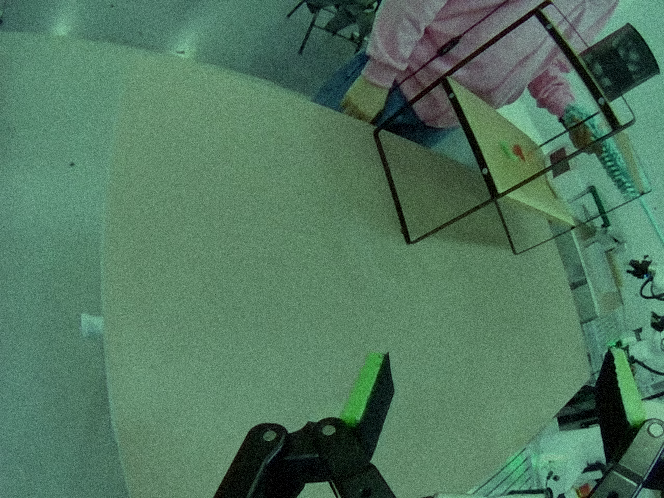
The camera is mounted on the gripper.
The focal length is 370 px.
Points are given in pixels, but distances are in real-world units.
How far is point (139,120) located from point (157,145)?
approx. 0.040 m
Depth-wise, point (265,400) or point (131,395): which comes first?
point (131,395)
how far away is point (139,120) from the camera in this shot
approx. 0.374 m
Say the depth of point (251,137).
approx. 0.500 m
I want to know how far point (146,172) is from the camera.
approx. 0.363 m
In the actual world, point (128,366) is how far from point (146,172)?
approx. 0.209 m
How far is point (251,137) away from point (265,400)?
approx. 0.352 m
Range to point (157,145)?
approx. 0.385 m
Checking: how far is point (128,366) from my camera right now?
approx. 0.276 m
